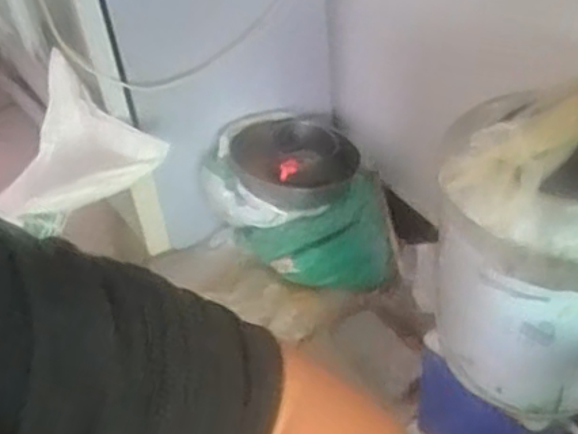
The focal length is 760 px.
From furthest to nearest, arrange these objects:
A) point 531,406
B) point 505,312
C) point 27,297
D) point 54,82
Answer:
1. point 54,82
2. point 531,406
3. point 505,312
4. point 27,297

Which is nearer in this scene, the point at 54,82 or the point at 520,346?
the point at 520,346

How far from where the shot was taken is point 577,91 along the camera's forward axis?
1066 mm

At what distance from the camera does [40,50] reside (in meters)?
2.34

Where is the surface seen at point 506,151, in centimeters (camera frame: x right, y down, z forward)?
(28.8, -8.7, 99.2)

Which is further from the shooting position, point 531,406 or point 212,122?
point 212,122

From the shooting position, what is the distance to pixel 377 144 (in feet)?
6.33

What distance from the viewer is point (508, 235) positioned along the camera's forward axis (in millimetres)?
956

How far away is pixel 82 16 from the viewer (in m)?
1.72

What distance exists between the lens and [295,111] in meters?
2.02

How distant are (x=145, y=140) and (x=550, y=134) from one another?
111.0 cm

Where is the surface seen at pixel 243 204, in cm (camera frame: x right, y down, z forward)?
(-11.2, -3.1, 189.7)

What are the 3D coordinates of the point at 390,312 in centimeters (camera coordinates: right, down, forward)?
(21.1, 20.0, 157.0)

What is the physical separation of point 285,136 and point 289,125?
0.184ft

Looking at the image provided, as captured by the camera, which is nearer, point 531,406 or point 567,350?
point 567,350

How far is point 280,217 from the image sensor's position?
183.5 cm

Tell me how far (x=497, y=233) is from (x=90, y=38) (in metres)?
1.12

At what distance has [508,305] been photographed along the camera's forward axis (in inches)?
42.15

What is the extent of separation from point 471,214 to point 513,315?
20.1 centimetres

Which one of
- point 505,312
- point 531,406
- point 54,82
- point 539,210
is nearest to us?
point 539,210

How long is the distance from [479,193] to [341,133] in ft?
3.36

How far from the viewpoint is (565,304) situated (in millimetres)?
995

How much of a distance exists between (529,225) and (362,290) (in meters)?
0.77
